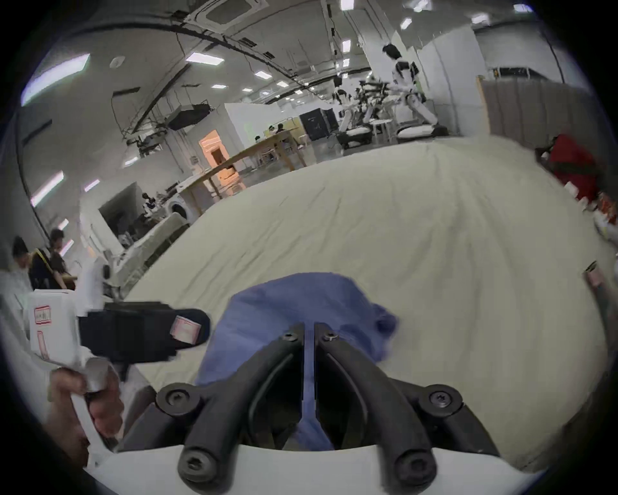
- Could you work out the distance between the surface at (219,237) and the surface at (350,123)? (Unit: centimetres) Roughly is fine.
- 376 cm
- Which is the closer of the two, the surface at (332,209) or the surface at (437,295)?
- The surface at (437,295)
- Say how far the surface at (170,208) is from the surface at (275,222). (Unit: centimetres) Roughly is fine.
- 287 cm
- Please report the distance between the lens and the surface at (170,208). (Unit: centimetres) Roughly is fine.
- 234 cm
- Identify the one closer to the camera: the surface at (350,123) or the surface at (219,237).
- The surface at (219,237)
- Taking 80 cm as the threshold, is the surface at (275,222) beyond it from the camera?
- Nope
- Range to the surface at (212,277)? (Unit: centimetres) Roughly is fine.
- 41 cm
